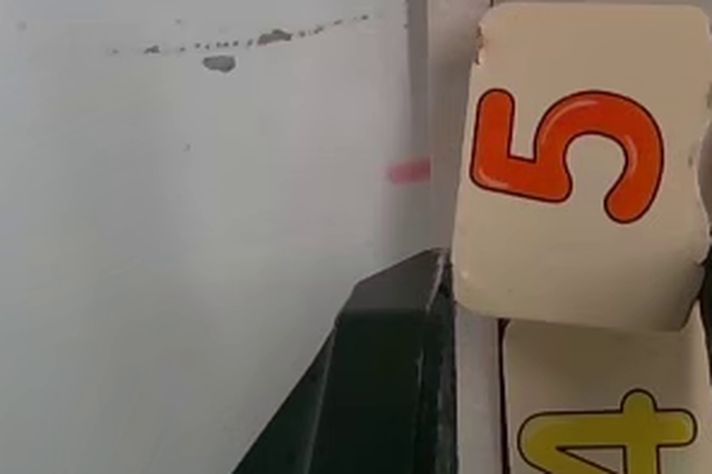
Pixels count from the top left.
* **the small wooden tile at (580,222) physical width:** 25 millimeters
